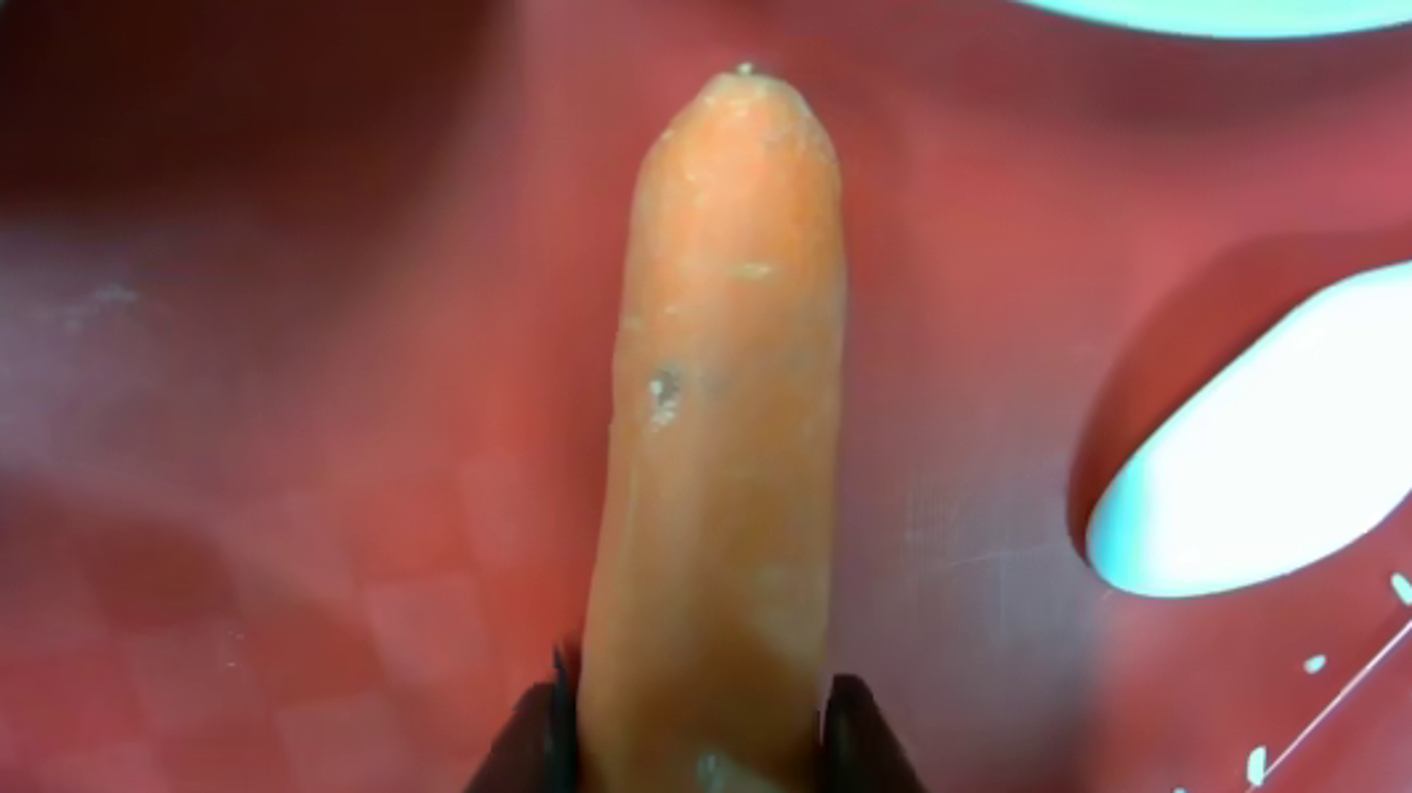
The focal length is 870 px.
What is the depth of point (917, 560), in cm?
10.6
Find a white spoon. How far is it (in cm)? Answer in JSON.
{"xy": [1291, 438], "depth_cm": 10.5}
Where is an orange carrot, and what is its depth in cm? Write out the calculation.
Location: (717, 425)
Opposite edges: (608, 479), (833, 496)
Size in the image = √((833 − 608)² + (496 − 479)²) = 226 px
True size ≈ 2.1 cm
Distance = focal length × true size ÷ size in the image = 870 × 2.1 ÷ 226 = 8.1 cm
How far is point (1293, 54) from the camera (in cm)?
9.6
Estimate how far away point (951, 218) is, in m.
0.09
